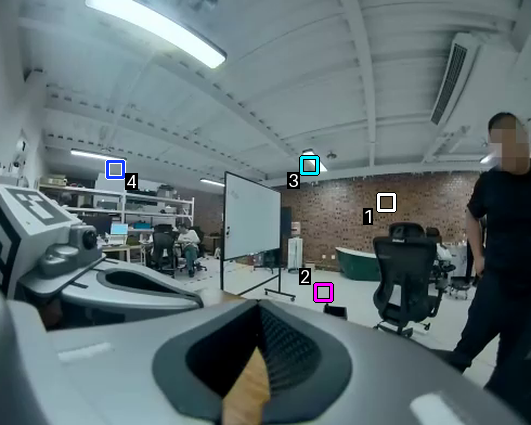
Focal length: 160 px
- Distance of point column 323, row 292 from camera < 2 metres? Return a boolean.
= False
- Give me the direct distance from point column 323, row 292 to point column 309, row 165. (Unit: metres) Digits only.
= 3.27
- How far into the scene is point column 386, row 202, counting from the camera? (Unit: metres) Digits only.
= 3.54
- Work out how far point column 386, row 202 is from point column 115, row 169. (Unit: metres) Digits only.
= 7.46
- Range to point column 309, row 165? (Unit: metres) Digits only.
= 4.42
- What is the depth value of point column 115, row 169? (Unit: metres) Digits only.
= 3.69
